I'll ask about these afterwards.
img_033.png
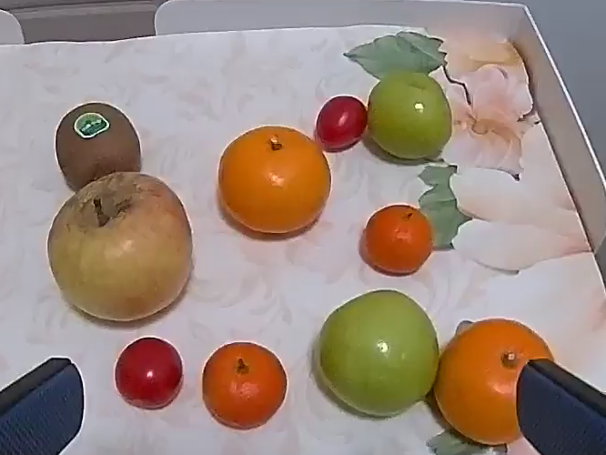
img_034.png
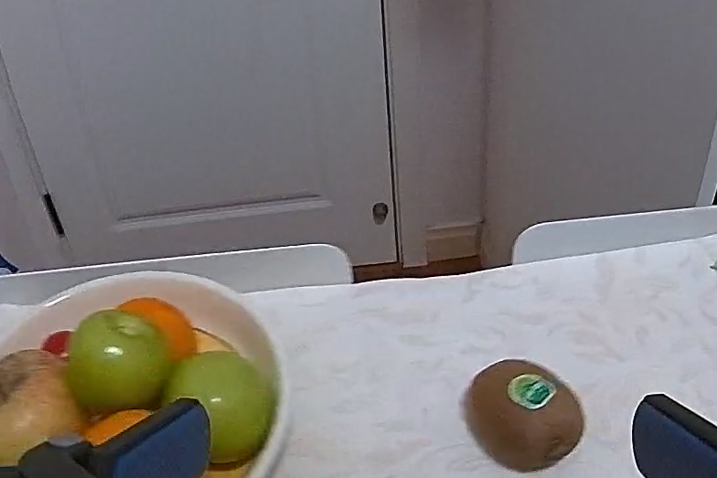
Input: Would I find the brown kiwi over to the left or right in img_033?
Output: left
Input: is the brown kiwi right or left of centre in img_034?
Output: right
